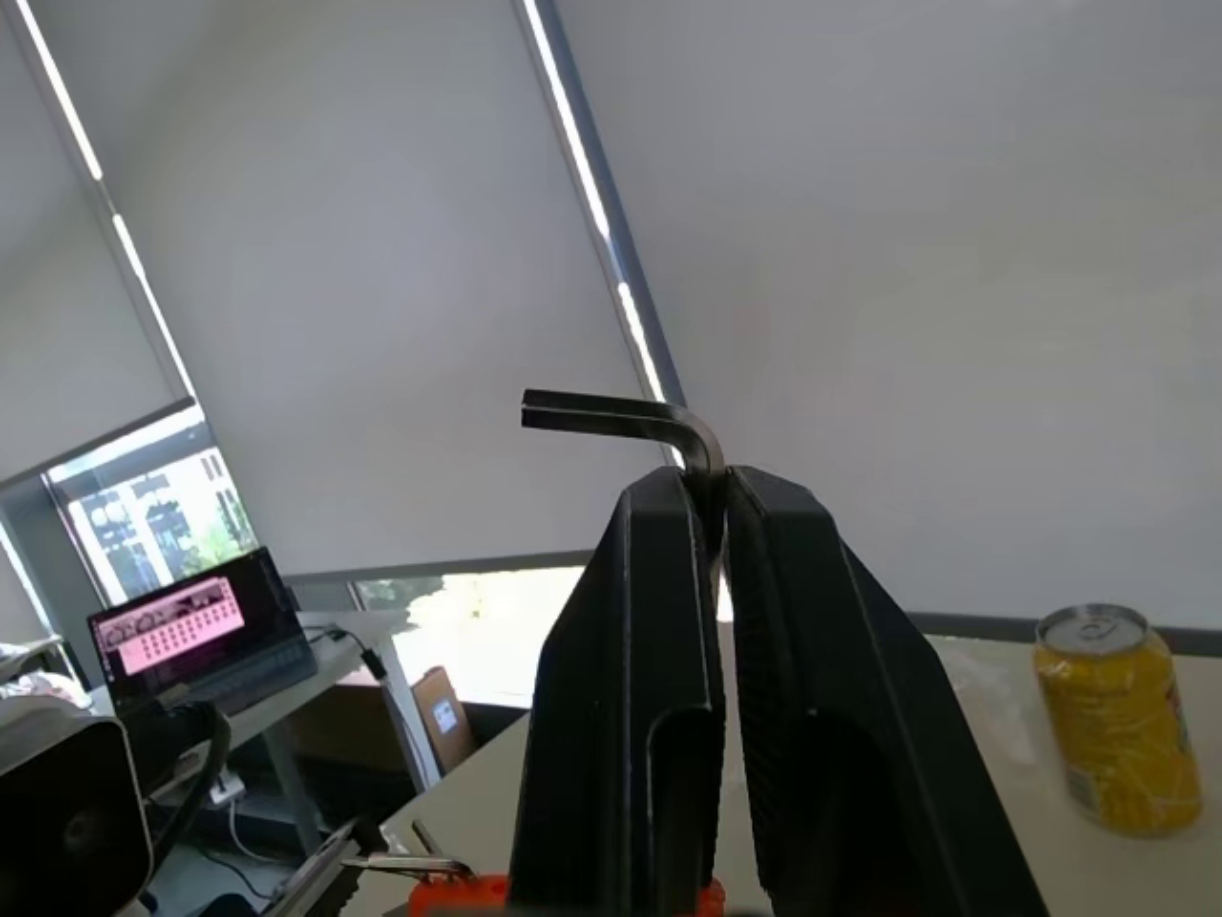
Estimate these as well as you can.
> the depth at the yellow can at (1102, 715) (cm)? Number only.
36.5
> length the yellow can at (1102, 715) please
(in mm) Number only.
112
